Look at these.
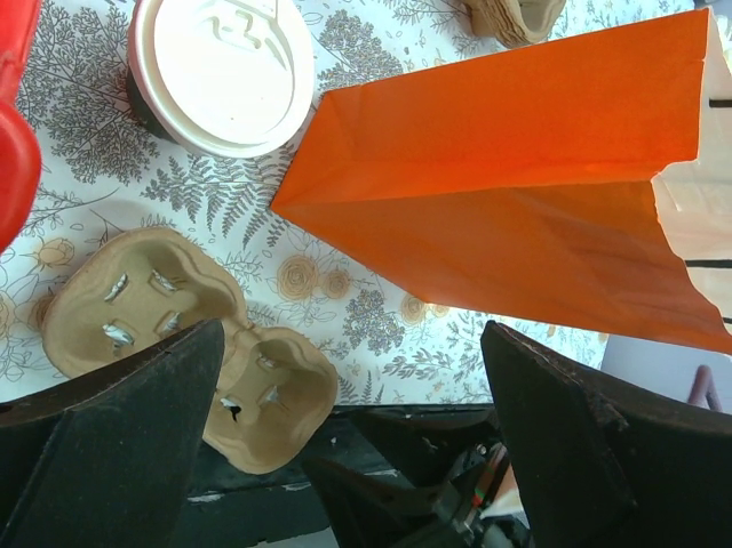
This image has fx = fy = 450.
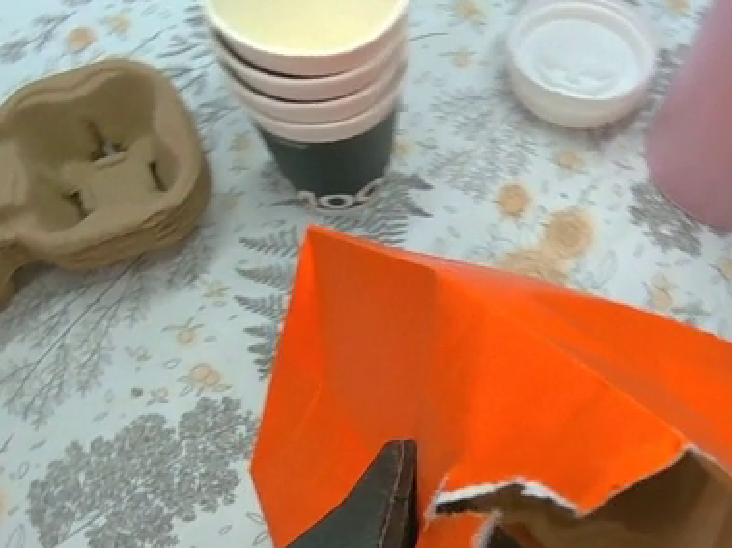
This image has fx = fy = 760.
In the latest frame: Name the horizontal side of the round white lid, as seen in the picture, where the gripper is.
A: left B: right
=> A
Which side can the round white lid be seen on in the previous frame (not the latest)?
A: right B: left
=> B
